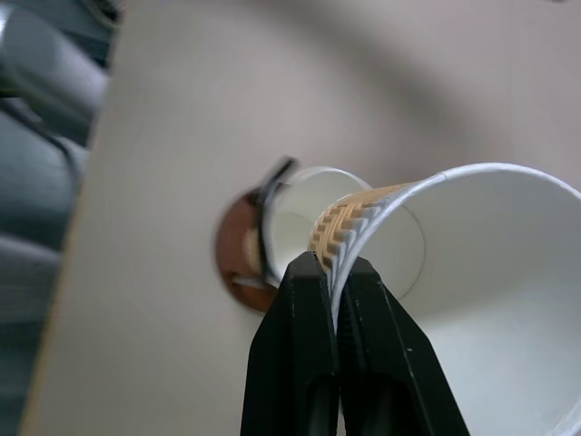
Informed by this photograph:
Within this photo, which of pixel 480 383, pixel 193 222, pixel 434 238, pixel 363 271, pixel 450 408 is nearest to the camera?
pixel 450 408

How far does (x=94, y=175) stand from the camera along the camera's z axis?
0.264 m

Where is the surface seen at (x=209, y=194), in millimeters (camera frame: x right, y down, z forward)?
(-61, -19, 286)

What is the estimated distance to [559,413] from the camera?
95mm

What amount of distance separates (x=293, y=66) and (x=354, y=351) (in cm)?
30.9

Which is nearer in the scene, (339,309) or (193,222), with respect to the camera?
(339,309)

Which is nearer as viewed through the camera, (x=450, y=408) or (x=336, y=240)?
(x=450, y=408)

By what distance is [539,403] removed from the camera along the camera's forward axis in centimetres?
9.6

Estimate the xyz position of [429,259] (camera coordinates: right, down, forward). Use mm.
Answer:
(56, 16, 140)

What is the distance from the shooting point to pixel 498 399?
10.2 centimetres

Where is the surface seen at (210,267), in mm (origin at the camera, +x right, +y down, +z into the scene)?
(-59, 39, 282)

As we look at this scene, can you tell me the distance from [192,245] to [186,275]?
0.077ft

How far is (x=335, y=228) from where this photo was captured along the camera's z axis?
9.0 centimetres

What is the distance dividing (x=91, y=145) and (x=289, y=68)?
0.180m

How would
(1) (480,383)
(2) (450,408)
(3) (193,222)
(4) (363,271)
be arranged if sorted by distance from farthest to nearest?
(3) (193,222)
(1) (480,383)
(4) (363,271)
(2) (450,408)

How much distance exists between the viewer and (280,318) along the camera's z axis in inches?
2.75

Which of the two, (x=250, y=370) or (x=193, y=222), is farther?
(x=193, y=222)

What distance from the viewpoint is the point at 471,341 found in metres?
0.117

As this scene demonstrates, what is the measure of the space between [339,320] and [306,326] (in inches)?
0.49

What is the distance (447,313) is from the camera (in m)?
0.128

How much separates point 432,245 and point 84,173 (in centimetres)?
24.4

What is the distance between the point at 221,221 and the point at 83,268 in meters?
0.105

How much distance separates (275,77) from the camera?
31.9cm
